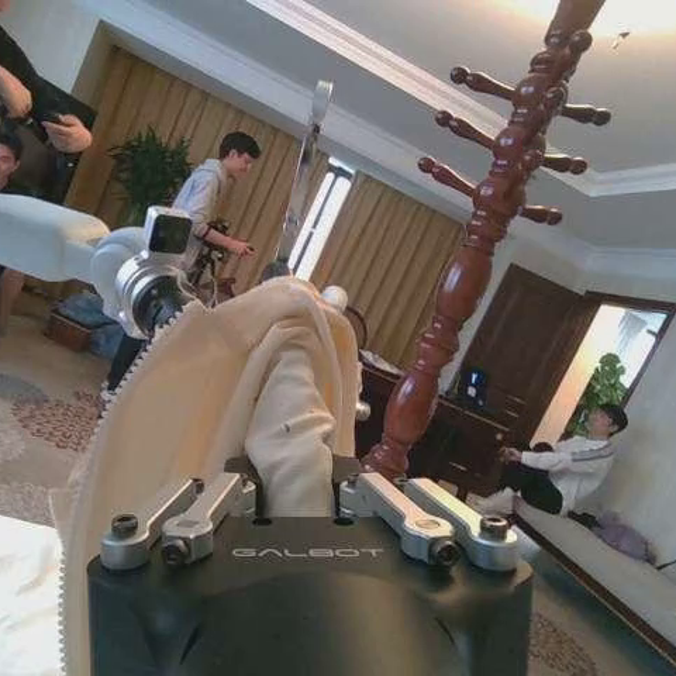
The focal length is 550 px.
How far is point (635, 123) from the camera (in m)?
2.966
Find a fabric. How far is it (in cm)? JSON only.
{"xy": [389, 247], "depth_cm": 530.1}
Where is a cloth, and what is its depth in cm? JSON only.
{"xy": [580, 461], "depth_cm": 359.9}
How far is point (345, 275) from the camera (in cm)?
528.3
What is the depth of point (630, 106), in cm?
284.5
